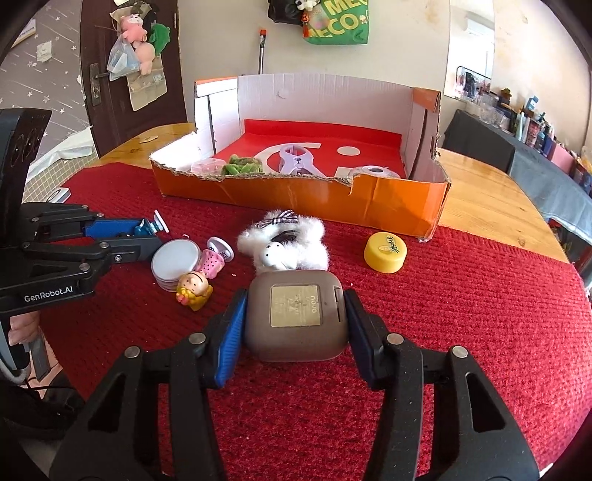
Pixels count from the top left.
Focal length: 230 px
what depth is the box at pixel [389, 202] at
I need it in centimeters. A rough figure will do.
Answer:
14 cm
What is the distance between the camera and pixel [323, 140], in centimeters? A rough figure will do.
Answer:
31 cm
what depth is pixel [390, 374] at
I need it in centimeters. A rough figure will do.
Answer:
6 cm
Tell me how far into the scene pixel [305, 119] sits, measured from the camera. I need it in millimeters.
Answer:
314 mm
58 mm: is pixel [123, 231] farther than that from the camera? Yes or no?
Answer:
yes
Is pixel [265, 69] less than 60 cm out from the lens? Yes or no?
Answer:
no
